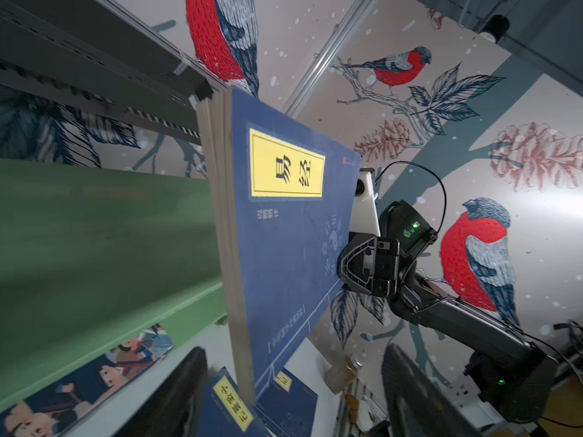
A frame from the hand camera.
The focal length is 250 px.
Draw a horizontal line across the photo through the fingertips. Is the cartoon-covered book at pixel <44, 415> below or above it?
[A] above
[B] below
[B]
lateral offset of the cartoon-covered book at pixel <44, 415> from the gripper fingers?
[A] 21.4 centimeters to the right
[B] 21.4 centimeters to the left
[B]
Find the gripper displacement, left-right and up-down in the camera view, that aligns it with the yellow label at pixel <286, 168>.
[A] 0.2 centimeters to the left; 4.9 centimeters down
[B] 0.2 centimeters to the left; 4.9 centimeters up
[B]
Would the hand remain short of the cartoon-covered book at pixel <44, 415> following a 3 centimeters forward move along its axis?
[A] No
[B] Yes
[B]
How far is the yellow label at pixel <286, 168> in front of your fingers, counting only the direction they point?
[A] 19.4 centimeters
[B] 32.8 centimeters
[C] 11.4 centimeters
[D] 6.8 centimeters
[D]
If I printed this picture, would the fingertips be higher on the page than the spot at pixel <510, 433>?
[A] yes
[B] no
[A]
